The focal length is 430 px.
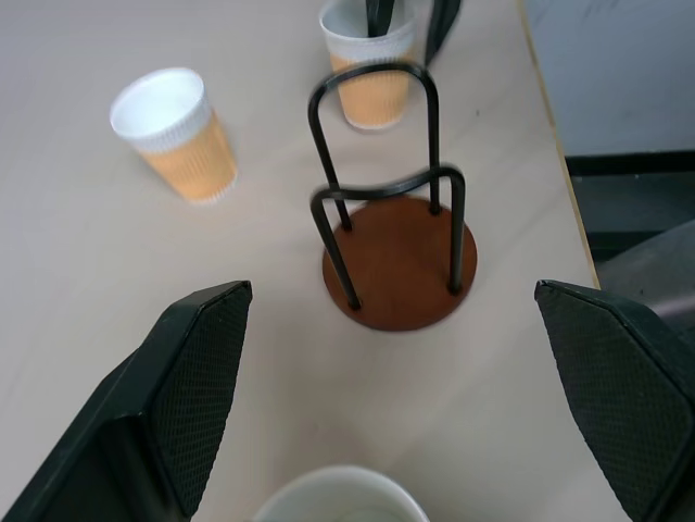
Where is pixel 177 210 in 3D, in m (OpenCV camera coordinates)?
(-0.147, -0.045, 0.369)

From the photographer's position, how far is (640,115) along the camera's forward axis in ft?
2.902

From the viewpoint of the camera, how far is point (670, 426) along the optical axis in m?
0.061

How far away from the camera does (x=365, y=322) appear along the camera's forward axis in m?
0.276

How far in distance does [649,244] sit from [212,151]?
447 mm

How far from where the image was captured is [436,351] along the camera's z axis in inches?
10.33

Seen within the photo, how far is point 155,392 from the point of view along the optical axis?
0.198 feet

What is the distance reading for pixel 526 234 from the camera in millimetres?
291

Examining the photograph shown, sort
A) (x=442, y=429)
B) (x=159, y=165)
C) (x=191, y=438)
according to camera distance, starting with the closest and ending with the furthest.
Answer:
(x=191, y=438) → (x=442, y=429) → (x=159, y=165)

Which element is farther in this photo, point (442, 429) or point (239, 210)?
point (239, 210)

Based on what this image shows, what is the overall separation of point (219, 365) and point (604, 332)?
0.235 feet

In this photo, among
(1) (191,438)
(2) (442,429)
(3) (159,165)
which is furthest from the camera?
(3) (159,165)

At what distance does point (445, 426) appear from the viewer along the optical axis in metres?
0.240

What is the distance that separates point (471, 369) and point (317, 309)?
10.6 centimetres

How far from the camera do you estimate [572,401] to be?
8.8 cm

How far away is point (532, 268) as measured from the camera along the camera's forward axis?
0.277 m

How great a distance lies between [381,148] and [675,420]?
1.044ft

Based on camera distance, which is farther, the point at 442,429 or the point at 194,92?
the point at 194,92

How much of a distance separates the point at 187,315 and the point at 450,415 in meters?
0.204

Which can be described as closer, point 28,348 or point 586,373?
point 586,373

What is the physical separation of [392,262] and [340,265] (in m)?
0.058

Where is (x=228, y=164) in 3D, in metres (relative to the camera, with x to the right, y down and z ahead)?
(-0.099, -0.082, 0.356)

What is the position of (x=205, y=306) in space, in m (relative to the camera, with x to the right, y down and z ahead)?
(-0.026, 0.008, 0.079)
